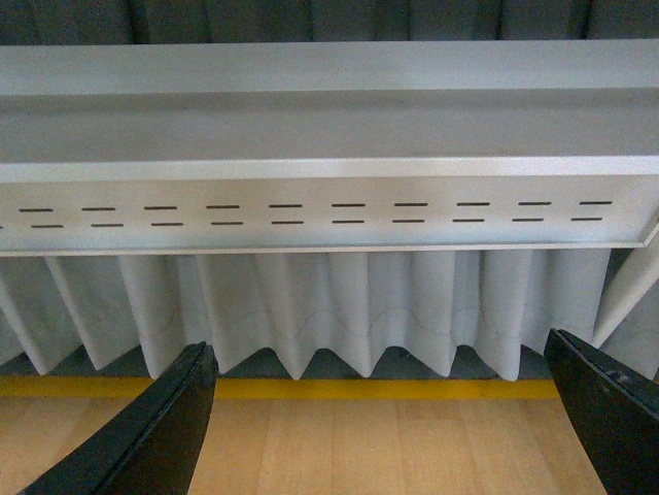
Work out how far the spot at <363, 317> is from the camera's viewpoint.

About 29.3 inches from the camera.

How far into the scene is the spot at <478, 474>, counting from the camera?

I'd say 25.8 inches.

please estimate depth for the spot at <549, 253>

It's about 26.7 inches away.

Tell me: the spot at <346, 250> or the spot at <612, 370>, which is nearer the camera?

The spot at <612, 370>, by the look of it.

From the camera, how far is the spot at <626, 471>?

3.0 inches.

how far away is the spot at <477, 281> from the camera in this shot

29.4 inches or so.

